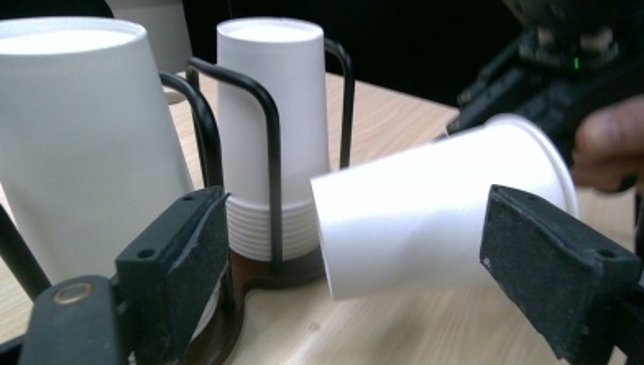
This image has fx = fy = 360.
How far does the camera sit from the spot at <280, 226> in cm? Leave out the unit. 20.4
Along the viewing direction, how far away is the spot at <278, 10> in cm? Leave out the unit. 140.7
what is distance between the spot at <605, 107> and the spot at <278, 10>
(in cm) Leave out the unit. 144.2
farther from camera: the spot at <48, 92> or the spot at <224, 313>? spot at <224, 313>
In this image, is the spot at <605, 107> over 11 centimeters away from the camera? Yep
